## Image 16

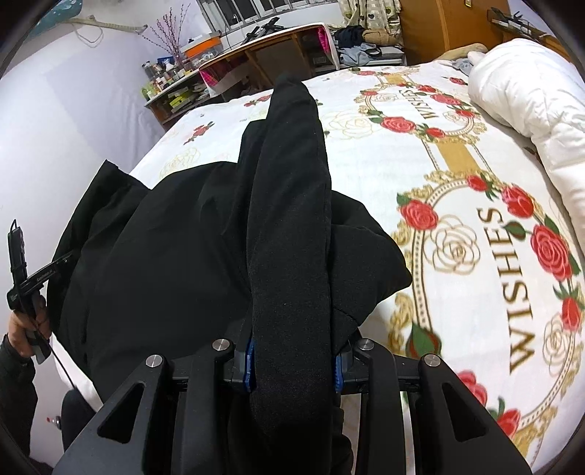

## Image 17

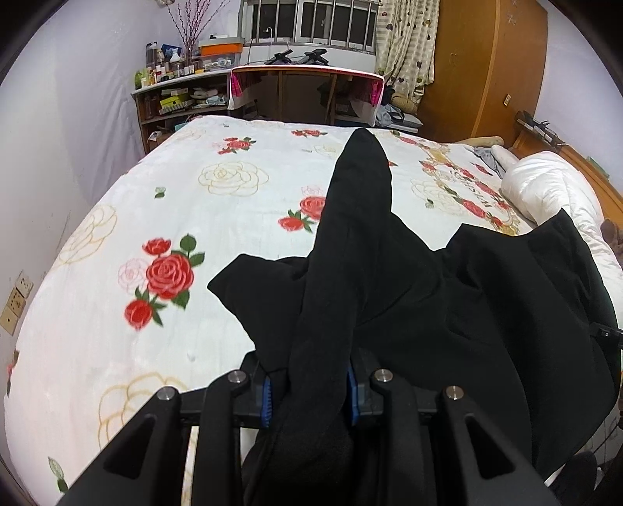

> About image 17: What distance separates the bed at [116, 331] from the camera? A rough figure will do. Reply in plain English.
Roughly 246 millimeters.
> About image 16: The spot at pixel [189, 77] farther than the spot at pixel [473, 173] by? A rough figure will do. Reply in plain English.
903 millimeters farther.
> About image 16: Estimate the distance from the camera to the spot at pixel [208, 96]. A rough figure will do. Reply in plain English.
Somewhere near 1406 millimeters.
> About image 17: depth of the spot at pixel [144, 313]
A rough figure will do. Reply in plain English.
Approximately 277 millimeters.
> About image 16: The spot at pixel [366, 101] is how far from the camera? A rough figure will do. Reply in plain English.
Estimated at 590 millimeters.
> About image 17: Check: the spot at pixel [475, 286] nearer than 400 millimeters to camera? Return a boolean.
true
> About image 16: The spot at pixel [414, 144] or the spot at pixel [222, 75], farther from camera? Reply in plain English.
The spot at pixel [222, 75], it's more distant.
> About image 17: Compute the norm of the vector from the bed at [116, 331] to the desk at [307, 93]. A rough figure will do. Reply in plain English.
~1883 millimeters
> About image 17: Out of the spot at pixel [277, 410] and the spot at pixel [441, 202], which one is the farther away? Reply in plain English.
The farther one is the spot at pixel [441, 202].
